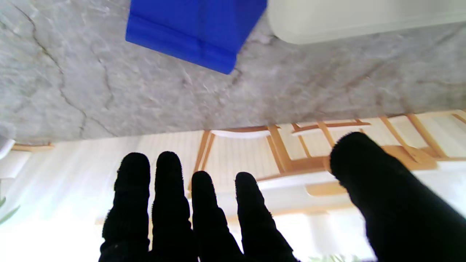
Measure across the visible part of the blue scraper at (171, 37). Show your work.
Physical size ~ 11.8 cm
Opposite edges: (125, 37), (248, 37)
Size in pixels = 248 - 125 = 123 px
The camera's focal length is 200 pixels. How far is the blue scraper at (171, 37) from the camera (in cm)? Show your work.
Distance from the camera = focal length * physical size / size in pixels = 200 * 11.8 / 123 = 19.2 cm
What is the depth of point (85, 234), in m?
0.291
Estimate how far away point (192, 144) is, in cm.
39.8
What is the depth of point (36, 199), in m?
0.334
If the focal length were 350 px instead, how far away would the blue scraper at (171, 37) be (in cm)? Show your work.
Distance from the camera = focal length * physical size / size in pixels = 350 * 11.8 / 123 = 33.6 cm
